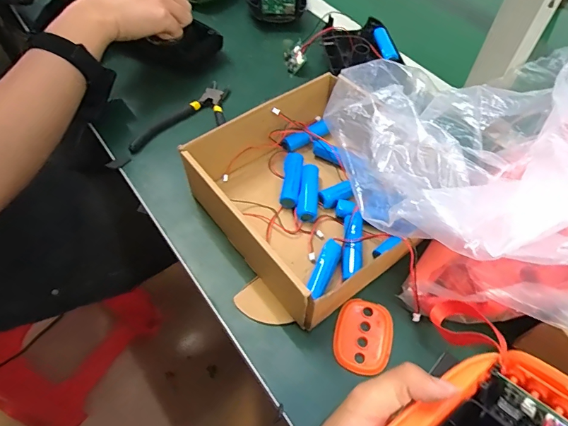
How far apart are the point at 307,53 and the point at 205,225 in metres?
0.302

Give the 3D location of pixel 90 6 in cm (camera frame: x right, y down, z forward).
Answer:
(-22.1, -23.7, 45.8)

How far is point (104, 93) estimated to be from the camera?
503 millimetres

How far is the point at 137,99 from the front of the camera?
1.874ft

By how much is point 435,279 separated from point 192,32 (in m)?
0.448

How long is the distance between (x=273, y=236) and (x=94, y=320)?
0.845 meters

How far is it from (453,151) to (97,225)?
19.76 inches

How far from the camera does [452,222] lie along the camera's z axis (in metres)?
0.270

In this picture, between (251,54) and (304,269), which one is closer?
(304,269)

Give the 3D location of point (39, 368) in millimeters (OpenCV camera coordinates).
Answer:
(-543, 345, 922)

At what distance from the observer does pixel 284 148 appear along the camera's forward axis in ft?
1.554

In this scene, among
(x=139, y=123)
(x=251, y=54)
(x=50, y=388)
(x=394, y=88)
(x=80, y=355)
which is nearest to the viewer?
(x=394, y=88)

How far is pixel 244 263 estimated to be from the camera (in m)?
0.394

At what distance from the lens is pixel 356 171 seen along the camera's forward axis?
0.333m

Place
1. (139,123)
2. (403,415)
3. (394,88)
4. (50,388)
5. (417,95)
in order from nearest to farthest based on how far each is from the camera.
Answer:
(403,415)
(394,88)
(417,95)
(139,123)
(50,388)

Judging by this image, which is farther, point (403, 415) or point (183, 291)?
point (183, 291)

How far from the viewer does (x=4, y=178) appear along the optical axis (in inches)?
15.96

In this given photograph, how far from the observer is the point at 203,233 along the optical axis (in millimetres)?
417

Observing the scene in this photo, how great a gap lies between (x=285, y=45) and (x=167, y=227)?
0.380m

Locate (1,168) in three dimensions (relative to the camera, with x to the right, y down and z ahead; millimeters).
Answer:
(-276, -44, 400)

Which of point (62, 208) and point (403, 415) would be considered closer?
point (403, 415)

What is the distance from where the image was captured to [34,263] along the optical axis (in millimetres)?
584

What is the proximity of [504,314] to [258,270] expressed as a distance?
217 mm
